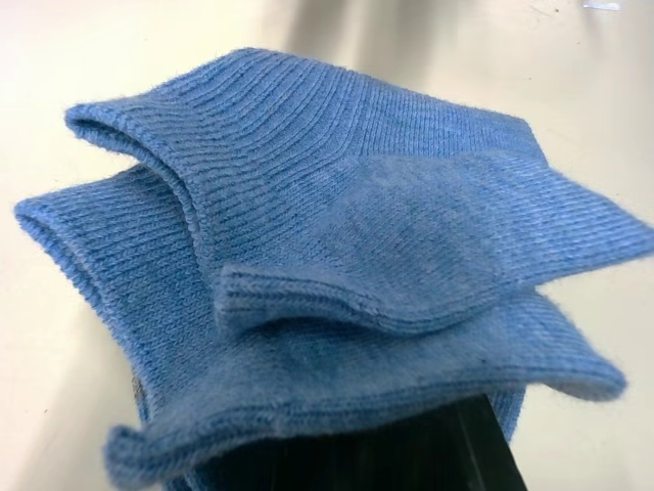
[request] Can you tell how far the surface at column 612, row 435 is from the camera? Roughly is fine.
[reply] 11 centimetres
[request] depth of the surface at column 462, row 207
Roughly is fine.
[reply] 7 centimetres
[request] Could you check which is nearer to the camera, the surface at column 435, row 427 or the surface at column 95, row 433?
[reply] The surface at column 435, row 427
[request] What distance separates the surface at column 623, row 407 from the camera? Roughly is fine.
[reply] 11 centimetres
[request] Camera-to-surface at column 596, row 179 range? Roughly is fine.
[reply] 16 centimetres
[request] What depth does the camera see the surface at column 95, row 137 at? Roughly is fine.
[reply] 7 centimetres
